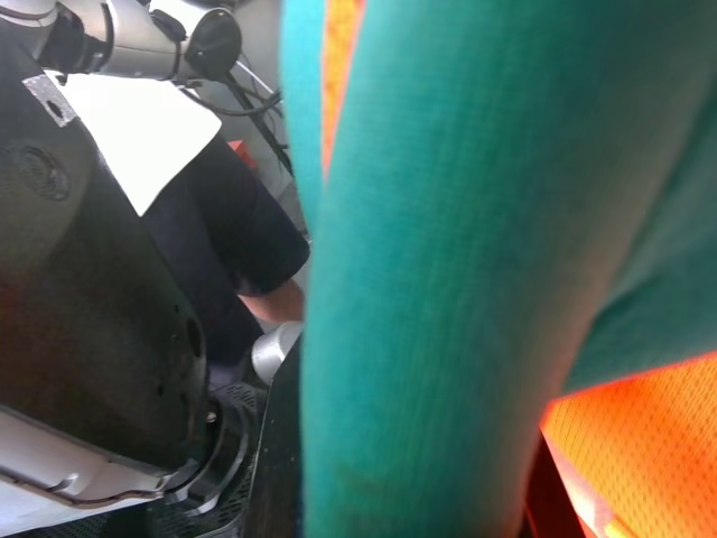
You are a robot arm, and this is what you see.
What's the depth of point (43, 37) in this frame? A rough figure will do.
Answer:
Roughly 276 millimetres.
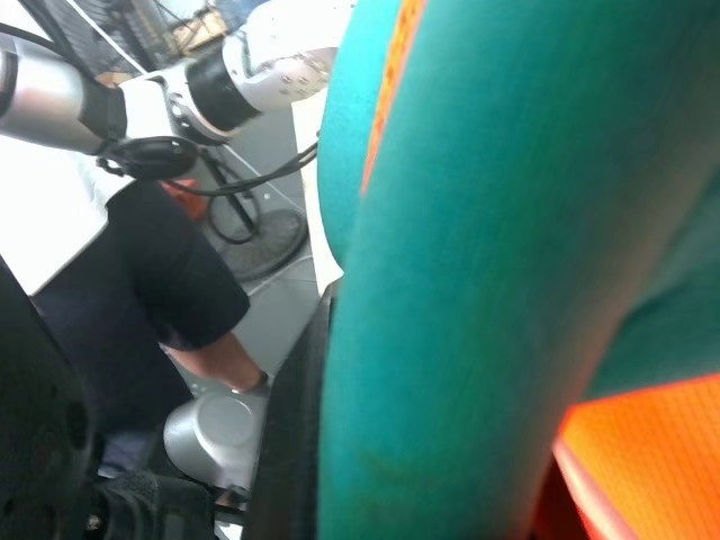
What's the depth of point (74, 123) in this frame? A rough figure will do.
Answer:
Roughly 308 millimetres.
